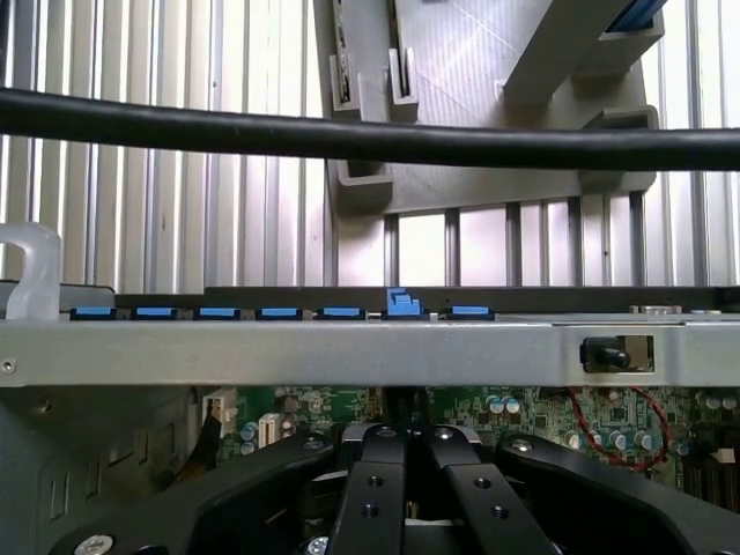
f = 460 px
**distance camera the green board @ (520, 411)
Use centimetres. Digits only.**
26.8

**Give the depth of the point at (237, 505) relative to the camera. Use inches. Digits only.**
3.4

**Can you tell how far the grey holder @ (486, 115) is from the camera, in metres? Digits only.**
0.293

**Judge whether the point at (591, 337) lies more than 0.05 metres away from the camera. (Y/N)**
Y.

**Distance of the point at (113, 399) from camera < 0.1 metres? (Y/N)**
N.

